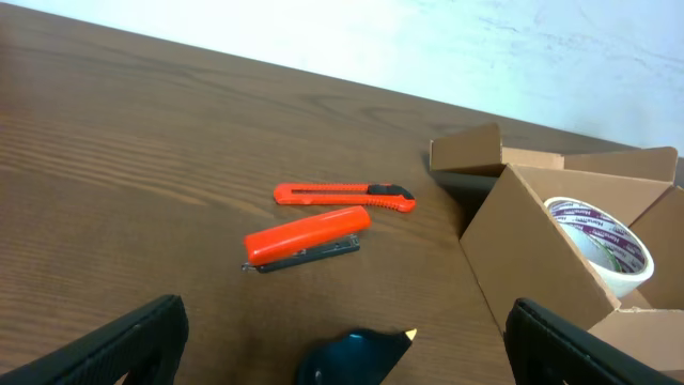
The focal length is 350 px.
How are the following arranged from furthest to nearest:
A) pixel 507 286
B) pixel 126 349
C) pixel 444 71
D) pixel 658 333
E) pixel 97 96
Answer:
pixel 444 71, pixel 97 96, pixel 507 286, pixel 658 333, pixel 126 349

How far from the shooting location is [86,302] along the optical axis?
22.7cm

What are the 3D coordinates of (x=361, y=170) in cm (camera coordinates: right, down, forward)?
(2.0, -2.7, 40.7)

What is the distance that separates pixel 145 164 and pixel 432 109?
433 millimetres

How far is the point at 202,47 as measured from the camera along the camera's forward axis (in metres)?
0.57

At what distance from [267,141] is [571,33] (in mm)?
497

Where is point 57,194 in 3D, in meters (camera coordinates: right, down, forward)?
(-0.240, 0.001, 0.287)

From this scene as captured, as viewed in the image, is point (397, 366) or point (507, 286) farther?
point (507, 286)

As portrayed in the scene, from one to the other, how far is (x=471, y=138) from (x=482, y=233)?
0.304ft

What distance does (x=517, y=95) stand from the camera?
0.60 m

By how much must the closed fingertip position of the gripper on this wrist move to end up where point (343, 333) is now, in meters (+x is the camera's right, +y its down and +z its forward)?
(0.000, 0.067, 0.155)

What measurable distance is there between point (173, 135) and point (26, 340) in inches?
9.13

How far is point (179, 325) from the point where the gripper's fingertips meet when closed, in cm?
4.6

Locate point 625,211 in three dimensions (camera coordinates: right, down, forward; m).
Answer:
(0.288, 0.018, 0.352)

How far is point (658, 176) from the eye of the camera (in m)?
0.34

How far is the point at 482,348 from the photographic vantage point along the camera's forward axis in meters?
0.27

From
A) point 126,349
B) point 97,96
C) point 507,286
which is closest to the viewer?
point 126,349

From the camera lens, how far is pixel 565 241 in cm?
22.7

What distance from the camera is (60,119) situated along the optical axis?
358mm

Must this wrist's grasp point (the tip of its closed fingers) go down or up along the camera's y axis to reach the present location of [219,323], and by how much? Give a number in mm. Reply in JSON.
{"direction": "down", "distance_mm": 55}

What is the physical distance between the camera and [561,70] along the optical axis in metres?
0.57

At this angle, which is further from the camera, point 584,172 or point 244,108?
point 244,108

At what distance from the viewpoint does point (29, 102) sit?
0.37 meters

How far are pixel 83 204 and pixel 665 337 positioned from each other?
443 millimetres

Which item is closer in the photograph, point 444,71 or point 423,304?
point 423,304

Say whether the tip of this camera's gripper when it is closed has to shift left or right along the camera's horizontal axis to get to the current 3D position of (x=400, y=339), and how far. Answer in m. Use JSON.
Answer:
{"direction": "right", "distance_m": 0.040}

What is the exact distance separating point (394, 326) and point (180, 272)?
167 millimetres
